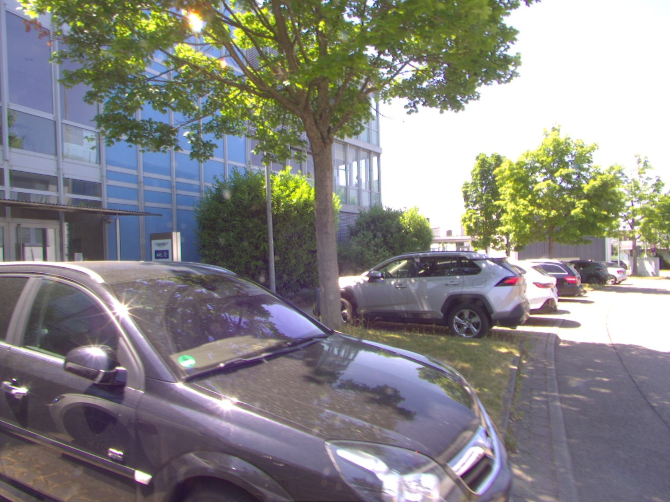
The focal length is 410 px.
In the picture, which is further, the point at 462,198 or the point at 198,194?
the point at 462,198

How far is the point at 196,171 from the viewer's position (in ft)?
47.1

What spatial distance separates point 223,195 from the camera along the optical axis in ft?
39.8

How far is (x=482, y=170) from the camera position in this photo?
2770 cm

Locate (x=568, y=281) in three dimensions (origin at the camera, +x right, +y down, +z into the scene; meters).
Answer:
(8.41, 1.06, 15.25)

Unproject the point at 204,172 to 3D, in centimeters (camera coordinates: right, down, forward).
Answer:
(-471, -272, 1468)

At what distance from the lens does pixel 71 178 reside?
10.8 metres

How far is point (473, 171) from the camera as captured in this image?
94.5 feet

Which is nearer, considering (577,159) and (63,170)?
(63,170)

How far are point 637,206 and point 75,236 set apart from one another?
4137 centimetres

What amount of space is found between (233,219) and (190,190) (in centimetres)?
356

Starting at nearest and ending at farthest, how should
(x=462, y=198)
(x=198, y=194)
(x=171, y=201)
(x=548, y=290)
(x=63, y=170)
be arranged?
1. (x=548, y=290)
2. (x=63, y=170)
3. (x=171, y=201)
4. (x=198, y=194)
5. (x=462, y=198)

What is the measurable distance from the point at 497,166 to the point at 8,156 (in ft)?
88.4

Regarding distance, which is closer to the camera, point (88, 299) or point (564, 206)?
point (88, 299)

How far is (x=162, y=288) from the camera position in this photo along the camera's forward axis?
8.11ft

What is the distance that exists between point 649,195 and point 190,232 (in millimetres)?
35591

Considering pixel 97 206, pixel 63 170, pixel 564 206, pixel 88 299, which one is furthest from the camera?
pixel 564 206

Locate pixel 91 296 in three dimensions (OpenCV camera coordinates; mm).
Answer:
(-1267, 228, 2081)

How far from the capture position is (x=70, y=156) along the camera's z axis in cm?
1068

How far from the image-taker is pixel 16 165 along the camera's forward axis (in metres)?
9.41

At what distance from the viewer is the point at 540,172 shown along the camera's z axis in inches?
897

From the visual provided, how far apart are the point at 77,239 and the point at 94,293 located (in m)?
14.7

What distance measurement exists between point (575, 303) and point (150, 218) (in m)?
15.1
